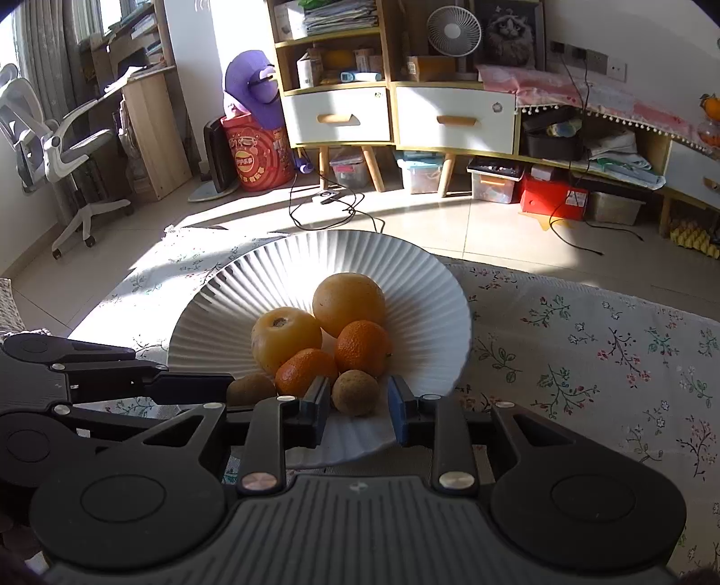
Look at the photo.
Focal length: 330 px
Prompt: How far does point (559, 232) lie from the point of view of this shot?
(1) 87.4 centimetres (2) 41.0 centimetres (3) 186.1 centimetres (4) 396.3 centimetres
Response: 1

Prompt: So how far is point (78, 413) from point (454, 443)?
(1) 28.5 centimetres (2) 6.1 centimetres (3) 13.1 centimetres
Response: 3

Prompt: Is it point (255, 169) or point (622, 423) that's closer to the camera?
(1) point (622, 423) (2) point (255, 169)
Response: 1

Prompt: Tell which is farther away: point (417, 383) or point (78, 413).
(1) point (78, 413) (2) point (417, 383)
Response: 2

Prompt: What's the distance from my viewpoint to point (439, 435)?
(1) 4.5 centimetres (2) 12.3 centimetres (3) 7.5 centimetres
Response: 3

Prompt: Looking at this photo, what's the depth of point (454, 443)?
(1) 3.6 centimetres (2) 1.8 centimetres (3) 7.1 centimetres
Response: 3

